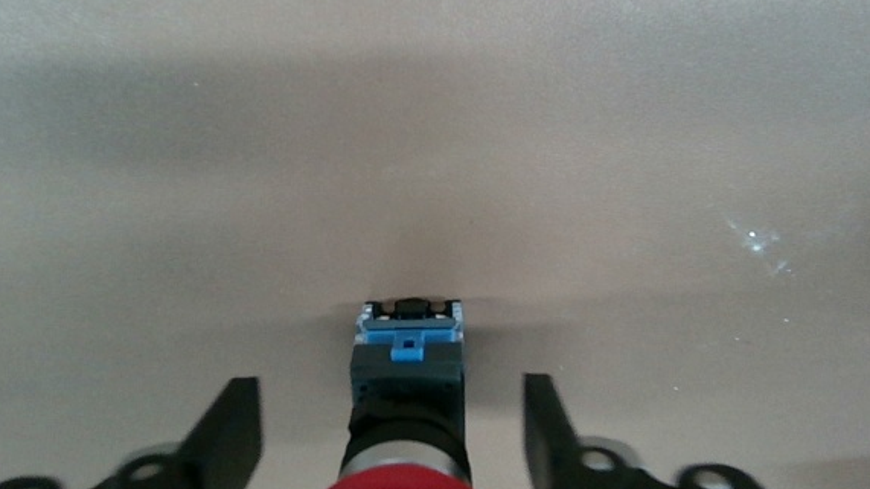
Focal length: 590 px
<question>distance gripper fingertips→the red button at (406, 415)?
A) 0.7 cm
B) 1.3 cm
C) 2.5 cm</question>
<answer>C</answer>
